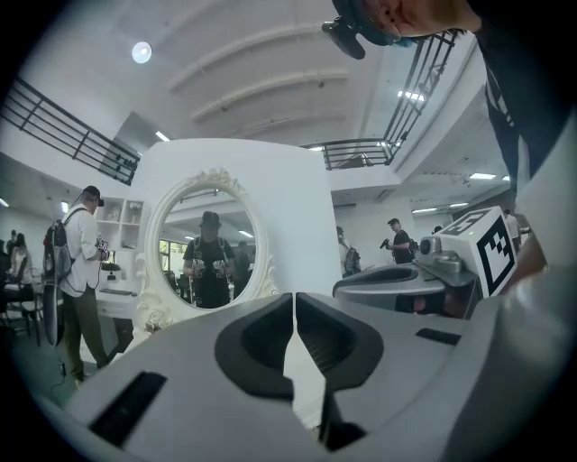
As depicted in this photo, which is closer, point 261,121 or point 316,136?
point 261,121

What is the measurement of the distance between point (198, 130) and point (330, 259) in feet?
18.755

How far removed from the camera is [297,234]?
3.201ft

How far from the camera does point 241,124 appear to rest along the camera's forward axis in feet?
12.809

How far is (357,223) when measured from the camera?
11.710ft

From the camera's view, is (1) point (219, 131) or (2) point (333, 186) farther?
(1) point (219, 131)

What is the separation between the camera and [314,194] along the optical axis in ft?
3.385

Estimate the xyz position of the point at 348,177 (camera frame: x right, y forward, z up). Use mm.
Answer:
(1226, 2647, 1069)

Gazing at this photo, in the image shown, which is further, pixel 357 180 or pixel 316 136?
pixel 316 136

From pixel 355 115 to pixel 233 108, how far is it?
3890mm

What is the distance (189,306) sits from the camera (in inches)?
16.30

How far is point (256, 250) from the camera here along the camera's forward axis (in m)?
0.699

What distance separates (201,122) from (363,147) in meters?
5.060

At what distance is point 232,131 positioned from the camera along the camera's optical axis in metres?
4.062

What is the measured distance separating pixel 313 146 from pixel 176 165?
9.923 feet

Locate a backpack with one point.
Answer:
[62,245]

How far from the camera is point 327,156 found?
113.86 inches

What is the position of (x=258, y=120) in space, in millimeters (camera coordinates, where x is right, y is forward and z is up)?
(-1085, 3865, 3660)
